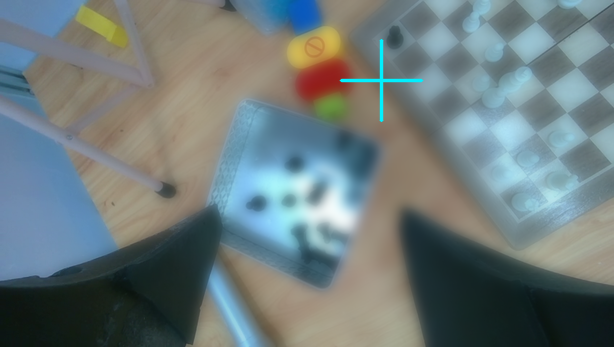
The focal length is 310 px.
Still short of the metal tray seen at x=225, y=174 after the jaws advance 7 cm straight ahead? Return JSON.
{"result": true}
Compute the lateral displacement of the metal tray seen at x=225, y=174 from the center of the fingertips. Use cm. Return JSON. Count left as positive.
{"left_cm": 10.6}
